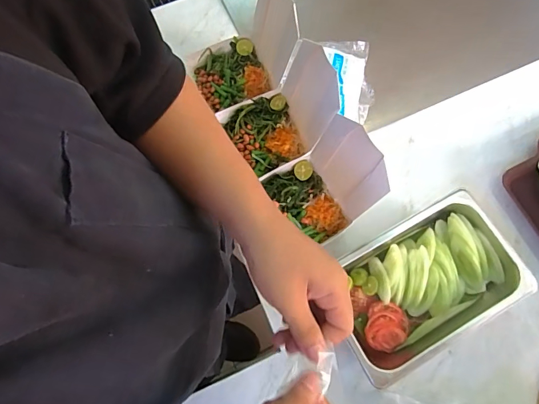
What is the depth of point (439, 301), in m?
0.524
